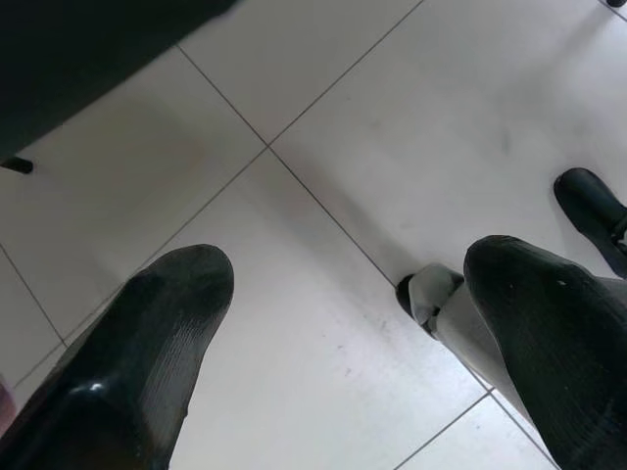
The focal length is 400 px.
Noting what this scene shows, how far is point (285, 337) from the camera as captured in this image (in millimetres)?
669

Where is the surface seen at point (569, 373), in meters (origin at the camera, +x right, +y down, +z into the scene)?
(0.041, 0.022, 0.064)

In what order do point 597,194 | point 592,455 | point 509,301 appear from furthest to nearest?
1. point 597,194
2. point 509,301
3. point 592,455

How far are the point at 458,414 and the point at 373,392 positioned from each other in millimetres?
131

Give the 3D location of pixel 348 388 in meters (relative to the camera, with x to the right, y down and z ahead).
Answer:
(0.049, 0.245, 0.638)

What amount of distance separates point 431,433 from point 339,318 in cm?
22.1

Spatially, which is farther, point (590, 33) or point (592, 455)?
point (590, 33)

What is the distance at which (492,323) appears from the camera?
0.302ft

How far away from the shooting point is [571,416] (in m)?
0.064

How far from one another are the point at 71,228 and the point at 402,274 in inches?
27.64

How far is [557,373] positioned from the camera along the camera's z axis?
0.220 ft

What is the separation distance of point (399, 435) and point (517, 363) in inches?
24.04

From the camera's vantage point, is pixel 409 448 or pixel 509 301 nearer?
pixel 509 301

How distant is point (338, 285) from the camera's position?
663 millimetres

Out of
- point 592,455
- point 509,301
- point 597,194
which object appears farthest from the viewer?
point 597,194

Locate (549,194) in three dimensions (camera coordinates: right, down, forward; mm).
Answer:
(366, -65, 629)

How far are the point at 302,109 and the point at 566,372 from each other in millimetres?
703

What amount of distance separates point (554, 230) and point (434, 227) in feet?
0.603

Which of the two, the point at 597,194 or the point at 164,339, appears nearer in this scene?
the point at 164,339

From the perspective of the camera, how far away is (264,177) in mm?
721

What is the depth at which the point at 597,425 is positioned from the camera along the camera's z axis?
0.192 feet

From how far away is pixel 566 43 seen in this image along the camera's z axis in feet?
2.133

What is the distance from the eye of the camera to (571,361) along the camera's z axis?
0.063 m
